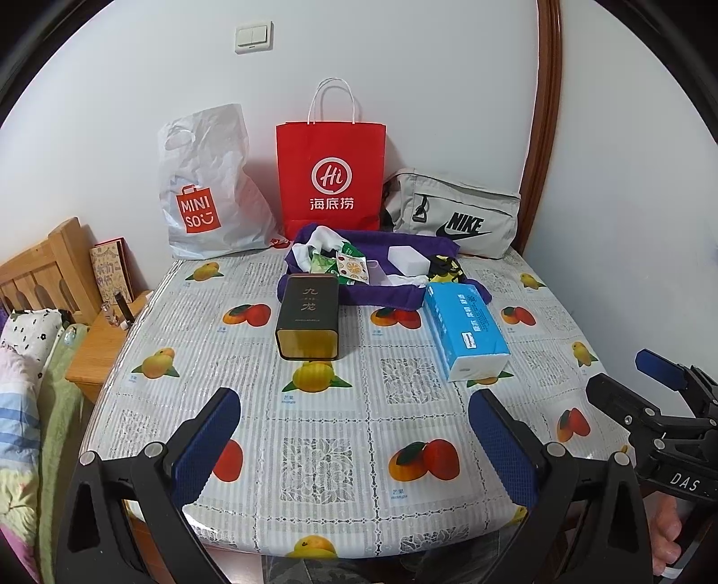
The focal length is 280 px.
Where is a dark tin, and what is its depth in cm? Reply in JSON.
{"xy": [308, 317], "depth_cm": 35.0}
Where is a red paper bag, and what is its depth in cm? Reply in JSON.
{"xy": [331, 179], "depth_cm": 54.2}
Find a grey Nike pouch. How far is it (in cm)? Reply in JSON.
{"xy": [453, 212], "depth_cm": 57.6}
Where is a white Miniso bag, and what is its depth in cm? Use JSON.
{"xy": [207, 189], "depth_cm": 42.8}
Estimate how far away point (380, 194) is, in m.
0.580
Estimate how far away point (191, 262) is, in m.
0.544
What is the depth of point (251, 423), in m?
0.295
